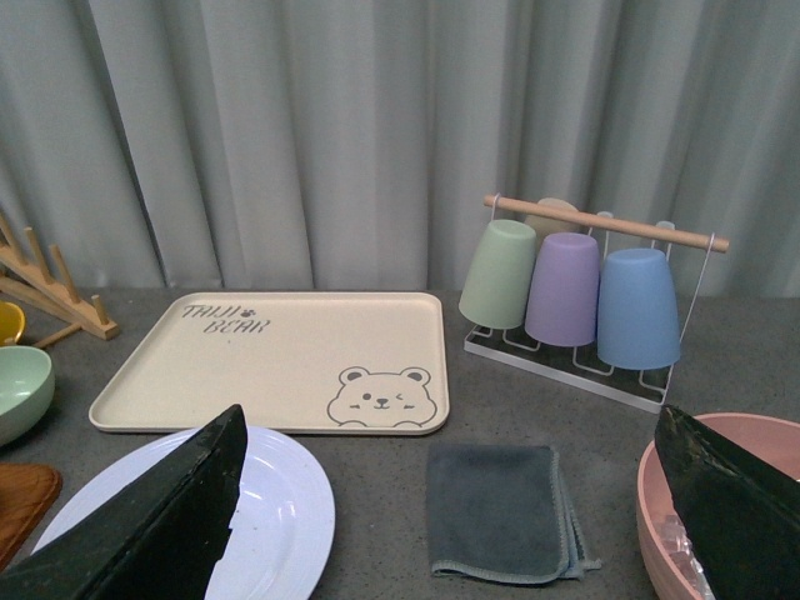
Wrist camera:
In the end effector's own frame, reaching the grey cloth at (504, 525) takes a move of 0.075 metres right, 0.284 metres down and 0.182 metres forward.
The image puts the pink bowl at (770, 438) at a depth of 0.379 metres.
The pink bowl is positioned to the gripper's right.
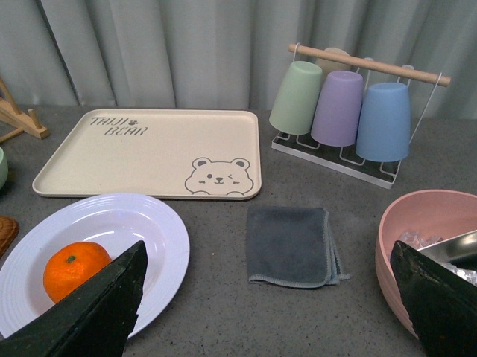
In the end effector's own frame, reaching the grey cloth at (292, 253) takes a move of 0.063 metres right, 0.210 metres down and 0.219 metres forward.
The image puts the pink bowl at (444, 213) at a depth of 0.371 metres.
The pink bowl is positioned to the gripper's right.
